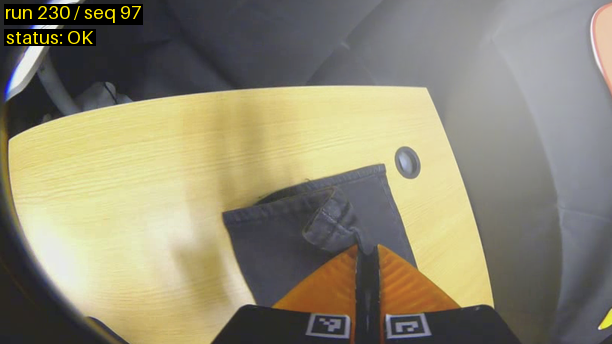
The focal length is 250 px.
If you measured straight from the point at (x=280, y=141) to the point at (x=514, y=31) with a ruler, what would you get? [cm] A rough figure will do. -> 34 centimeters.
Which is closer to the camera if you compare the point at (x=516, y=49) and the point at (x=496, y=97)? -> The point at (x=516, y=49).
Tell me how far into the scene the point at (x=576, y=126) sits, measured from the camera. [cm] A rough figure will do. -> 14 centimeters.
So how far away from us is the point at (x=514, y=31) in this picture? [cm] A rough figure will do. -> 17 centimeters.
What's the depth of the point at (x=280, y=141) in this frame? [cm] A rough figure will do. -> 27 centimeters.
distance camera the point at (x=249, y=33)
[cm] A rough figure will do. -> 55 centimeters.
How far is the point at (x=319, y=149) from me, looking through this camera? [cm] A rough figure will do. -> 28 centimeters.
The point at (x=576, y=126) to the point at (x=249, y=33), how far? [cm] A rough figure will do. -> 73 centimeters.
